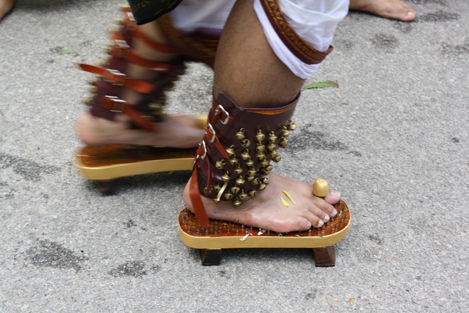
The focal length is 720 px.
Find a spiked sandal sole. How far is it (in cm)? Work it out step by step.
Pixel: (261, 238)
Edge pixels: (181, 237), (344, 236)
Size in the image = √((344 - 181)² + (237 - 236)²) = 163 px
Physical size ≈ 26.3 cm
Depth = focal length · physical size / size in the image = 720 · 26.3 / 163 = 116.2 cm
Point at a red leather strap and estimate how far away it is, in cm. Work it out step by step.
Pixel: (118, 78)
Edge pixels: (77, 64), (153, 90)
Size in the image = √((153 - 77)² + (90 - 64)²) = 80 px
Physical size ≈ 13.2 cm
Depth = focal length · physical size / size in the image = 720 · 13.2 / 80 = 118.8 cm
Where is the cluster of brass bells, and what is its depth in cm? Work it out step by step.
Pixel: (248, 161)
Edge pixels: (216, 202), (291, 121)
Size in the image = √((291 - 216)² + (202 - 121)²) = 110 px
Physical size ≈ 17.0 cm
Depth = focal length · physical size / size in the image = 720 · 17.0 / 110 = 111.3 cm
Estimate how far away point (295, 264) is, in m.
1.19
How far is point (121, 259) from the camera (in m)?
1.18
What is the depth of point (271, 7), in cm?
98.7
